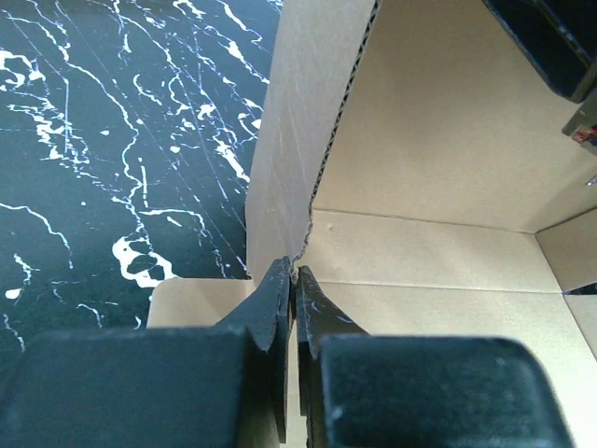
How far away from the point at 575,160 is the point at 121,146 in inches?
12.39

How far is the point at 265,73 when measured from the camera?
35.8cm

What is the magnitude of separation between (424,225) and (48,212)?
0.859 ft

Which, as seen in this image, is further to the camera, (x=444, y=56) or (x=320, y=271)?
(x=320, y=271)

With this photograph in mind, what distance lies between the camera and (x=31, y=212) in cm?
21.0

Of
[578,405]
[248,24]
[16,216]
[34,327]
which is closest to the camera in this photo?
[34,327]

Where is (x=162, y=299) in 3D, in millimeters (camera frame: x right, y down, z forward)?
(-77, 40, 204)

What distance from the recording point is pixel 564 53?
101 mm

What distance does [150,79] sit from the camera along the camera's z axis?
30.3 centimetres

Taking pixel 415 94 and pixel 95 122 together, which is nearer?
pixel 415 94

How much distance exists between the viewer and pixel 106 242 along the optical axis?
21.4 centimetres

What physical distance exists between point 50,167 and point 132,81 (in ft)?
0.35

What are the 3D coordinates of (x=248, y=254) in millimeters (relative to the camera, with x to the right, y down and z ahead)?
(-32, 17, 229)

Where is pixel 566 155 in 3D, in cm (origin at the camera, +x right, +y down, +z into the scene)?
(17.9, -4.8, 24.1)

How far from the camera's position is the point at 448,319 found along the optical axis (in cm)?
25.5

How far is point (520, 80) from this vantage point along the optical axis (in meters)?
0.19

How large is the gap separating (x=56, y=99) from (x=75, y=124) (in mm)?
29

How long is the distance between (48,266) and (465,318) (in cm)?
26.8

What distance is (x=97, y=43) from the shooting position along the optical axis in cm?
30.8

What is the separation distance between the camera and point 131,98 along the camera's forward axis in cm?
28.5

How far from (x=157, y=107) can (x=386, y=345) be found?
0.987ft

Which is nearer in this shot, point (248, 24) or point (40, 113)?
point (40, 113)

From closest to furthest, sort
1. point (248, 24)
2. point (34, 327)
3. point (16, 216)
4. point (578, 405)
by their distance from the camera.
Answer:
point (34, 327), point (16, 216), point (578, 405), point (248, 24)
